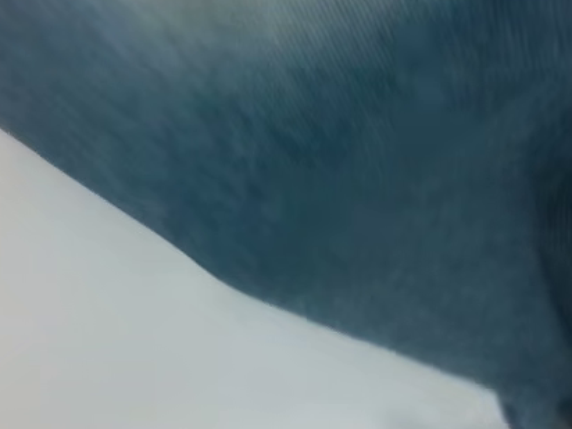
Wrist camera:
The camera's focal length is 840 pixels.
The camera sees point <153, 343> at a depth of 229mm.
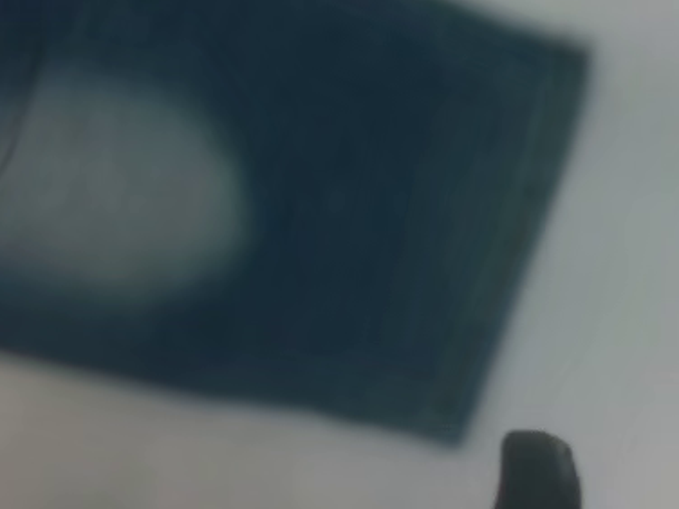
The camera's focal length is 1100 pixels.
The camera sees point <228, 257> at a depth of 501mm.
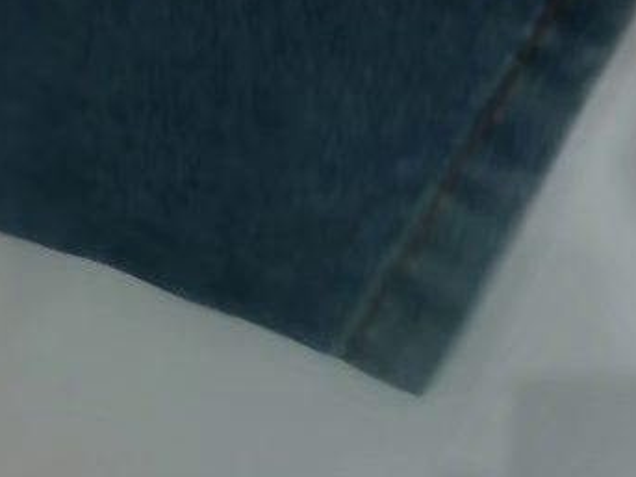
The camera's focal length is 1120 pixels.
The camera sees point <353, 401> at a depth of 244mm.
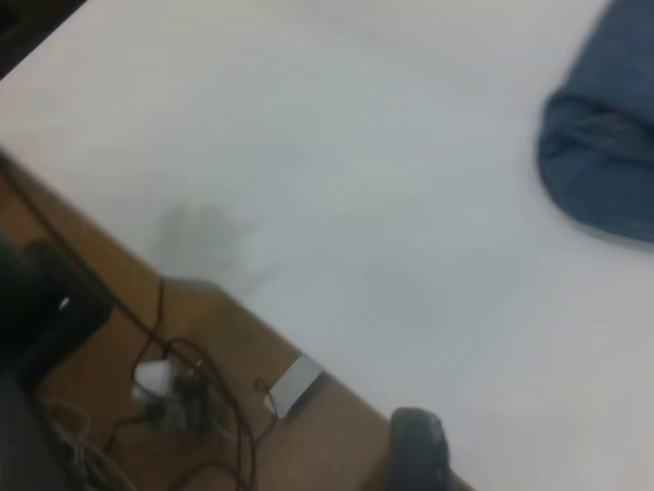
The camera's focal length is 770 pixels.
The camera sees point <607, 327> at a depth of 584mm.
